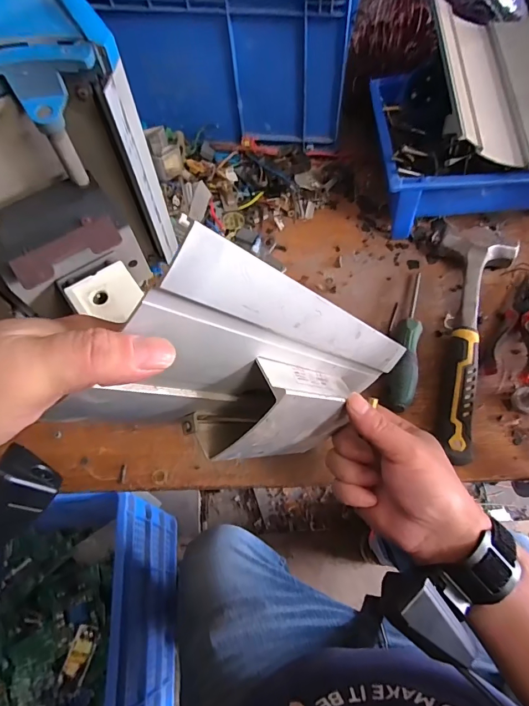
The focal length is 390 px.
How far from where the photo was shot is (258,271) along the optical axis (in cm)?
17.9

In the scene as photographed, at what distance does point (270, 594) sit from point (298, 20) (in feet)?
2.29

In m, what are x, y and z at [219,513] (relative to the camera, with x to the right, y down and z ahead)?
(-0.120, 0.439, 1.036)

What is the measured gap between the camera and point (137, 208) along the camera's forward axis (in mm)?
446

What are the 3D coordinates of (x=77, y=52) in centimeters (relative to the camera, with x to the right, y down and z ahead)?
(-12.7, -20.4, 31.0)

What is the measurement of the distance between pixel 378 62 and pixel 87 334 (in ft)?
2.07

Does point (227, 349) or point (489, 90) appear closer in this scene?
point (227, 349)

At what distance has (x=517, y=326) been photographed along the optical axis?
1.460 feet

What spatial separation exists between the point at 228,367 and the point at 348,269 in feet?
1.13

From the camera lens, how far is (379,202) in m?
0.57

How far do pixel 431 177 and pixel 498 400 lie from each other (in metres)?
0.26

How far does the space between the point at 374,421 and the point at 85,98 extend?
330 mm

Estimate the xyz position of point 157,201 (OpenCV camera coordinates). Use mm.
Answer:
(-109, -152, 437)

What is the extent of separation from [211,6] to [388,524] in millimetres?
590

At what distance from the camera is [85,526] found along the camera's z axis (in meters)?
0.97

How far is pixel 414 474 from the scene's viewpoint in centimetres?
24.4

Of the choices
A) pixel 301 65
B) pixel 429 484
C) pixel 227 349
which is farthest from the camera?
pixel 301 65

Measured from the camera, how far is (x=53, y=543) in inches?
35.49

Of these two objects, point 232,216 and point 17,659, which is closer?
point 232,216

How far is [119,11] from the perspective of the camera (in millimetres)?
533

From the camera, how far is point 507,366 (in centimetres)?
42.9

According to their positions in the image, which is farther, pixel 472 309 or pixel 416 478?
pixel 472 309

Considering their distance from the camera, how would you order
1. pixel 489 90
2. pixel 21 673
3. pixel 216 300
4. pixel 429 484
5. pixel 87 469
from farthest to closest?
pixel 21 673 → pixel 489 90 → pixel 87 469 → pixel 429 484 → pixel 216 300
